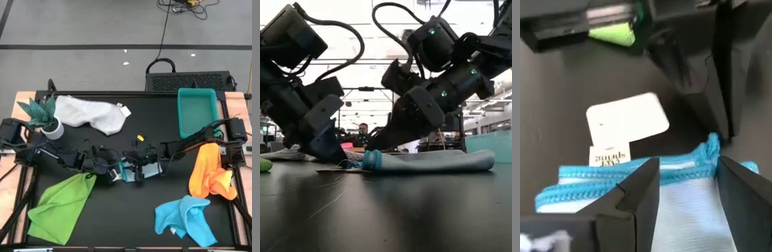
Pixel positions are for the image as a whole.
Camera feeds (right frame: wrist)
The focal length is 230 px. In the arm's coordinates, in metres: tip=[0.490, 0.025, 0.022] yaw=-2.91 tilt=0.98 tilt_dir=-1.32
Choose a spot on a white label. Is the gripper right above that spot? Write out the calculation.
White label: at (627, 119)
Going straight down, the gripper lands at: (686, 181)
Gap right in the picture ≈ -0.038 m
Gap up in the picture ≈ 0.048 m
Picture right, in the arm's axes = (cos(yaw), sin(yaw)) = (cos(-2.91), sin(-2.91)) = (-0.973, -0.230)
Picture up, in the arm's axes = (-sin(yaw), cos(yaw)) = (0.230, -0.973)
Move = gap right × picture right + gap up × picture up = -0.038 × (-0.973, -0.230) + 0.048 × (0.230, -0.973) = (0.048, -0.038) m
Target = tip + move = (0.490, 0.025) + (0.048, -0.038) = (0.538, -0.013) m
Length of the move = √(0.048² + (-0.038)²) = 0.061 m
Lined up (within 0.02 m)? 0.061 ≥ 0.02, so no
